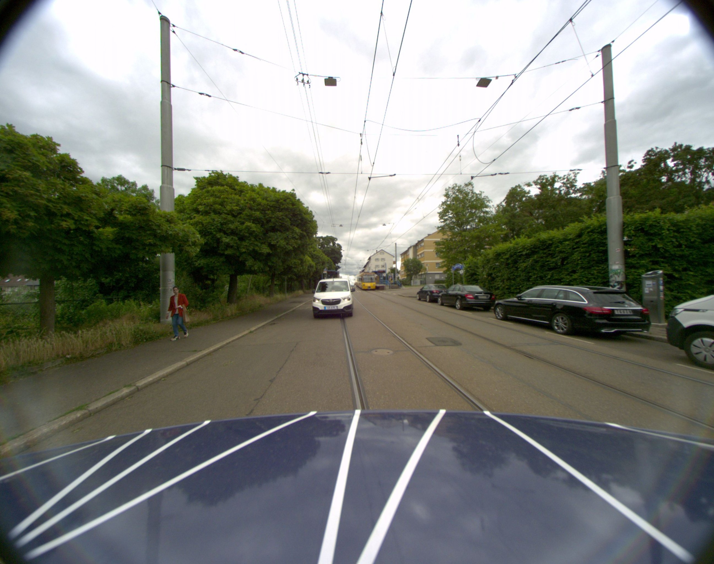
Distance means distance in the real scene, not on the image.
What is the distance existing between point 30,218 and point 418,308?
44.5ft

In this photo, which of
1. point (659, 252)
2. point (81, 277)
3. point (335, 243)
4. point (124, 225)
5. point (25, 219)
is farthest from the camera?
point (335, 243)

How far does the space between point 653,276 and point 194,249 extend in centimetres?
1451

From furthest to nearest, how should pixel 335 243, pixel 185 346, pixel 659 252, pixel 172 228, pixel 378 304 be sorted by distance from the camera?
pixel 335 243, pixel 378 304, pixel 659 252, pixel 185 346, pixel 172 228

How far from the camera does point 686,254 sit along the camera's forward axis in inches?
342

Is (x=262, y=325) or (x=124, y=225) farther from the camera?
(x=262, y=325)

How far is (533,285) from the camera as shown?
44.7 ft

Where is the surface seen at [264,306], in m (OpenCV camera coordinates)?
(-6.54, 1.50, 17.52)

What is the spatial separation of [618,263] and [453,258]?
1695cm

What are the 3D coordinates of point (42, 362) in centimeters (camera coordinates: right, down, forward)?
(-608, 149, 483)

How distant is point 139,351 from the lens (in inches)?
258

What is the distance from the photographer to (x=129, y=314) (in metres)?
8.56

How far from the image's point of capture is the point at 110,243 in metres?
5.99

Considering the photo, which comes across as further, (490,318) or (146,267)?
(490,318)

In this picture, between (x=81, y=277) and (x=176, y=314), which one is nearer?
(x=81, y=277)

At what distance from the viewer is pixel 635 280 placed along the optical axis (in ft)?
29.6

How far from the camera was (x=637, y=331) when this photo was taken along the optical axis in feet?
20.9

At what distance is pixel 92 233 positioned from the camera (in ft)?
14.2

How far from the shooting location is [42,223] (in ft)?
12.7

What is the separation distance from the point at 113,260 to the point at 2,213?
7.82 feet

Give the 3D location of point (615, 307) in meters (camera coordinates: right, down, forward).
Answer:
(6.56, 0.57, 6.40)

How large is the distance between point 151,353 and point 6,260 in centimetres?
313

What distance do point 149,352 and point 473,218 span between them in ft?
86.1
